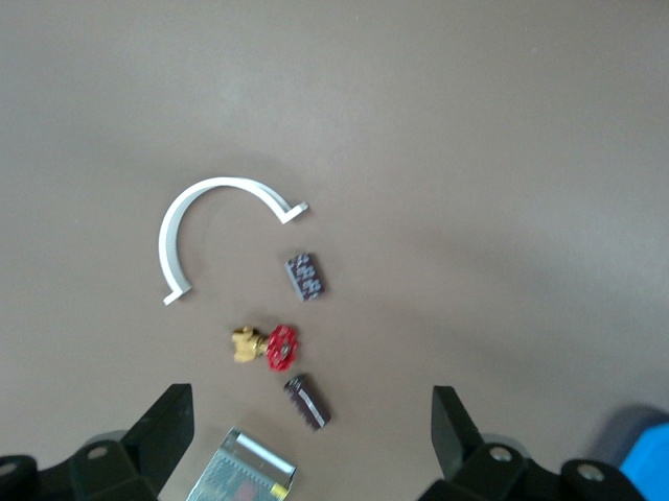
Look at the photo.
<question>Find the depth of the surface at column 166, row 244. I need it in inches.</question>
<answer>Its depth is about 18.0 inches.</answer>
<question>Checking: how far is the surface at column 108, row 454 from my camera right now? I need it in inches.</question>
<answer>4.1 inches or so.</answer>
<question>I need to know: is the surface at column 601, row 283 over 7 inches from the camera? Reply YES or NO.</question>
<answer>YES</answer>
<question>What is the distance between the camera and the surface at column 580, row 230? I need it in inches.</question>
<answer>That's 16.4 inches.</answer>
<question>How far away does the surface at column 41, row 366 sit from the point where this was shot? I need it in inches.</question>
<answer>I'd estimate 21.2 inches.</answer>
